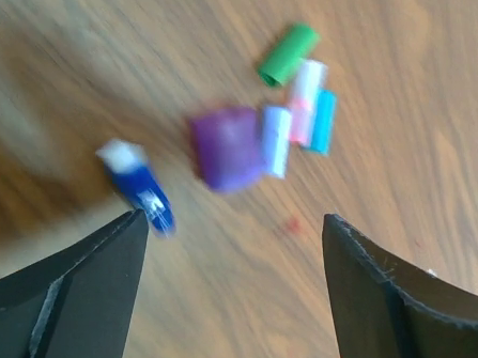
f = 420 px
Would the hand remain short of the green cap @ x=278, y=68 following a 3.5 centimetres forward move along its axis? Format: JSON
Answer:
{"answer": true}
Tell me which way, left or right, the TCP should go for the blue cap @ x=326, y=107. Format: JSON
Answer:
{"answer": "right"}
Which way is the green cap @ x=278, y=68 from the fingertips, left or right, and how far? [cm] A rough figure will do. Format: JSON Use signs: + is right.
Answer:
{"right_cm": 2}
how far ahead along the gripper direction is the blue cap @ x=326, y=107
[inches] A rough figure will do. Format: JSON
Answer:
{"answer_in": 3}
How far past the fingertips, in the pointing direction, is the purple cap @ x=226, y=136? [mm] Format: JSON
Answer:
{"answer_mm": 36}
